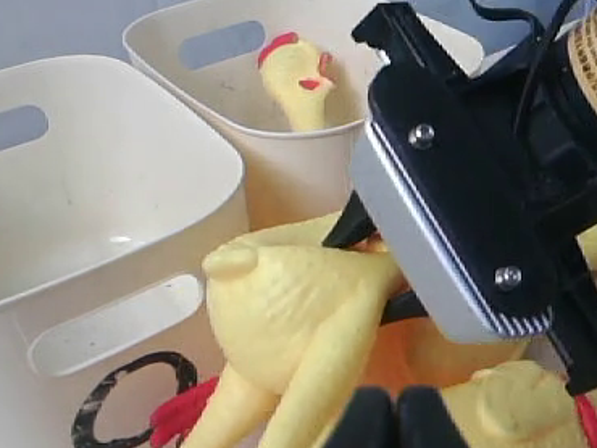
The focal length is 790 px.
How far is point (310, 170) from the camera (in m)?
0.45
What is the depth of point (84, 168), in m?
0.57
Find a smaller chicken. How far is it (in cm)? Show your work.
Location: (291, 65)
Opposite edges: (264, 85), (329, 78)
Apparent size = sqrt((329 - 264)^2 + (85 - 78)^2) = 65 px
Real size: about 5.2 cm
Distance = focal length * real size / apparent size = 790 * 5.2 / 65 = 63.2 cm
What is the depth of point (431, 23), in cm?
55.5
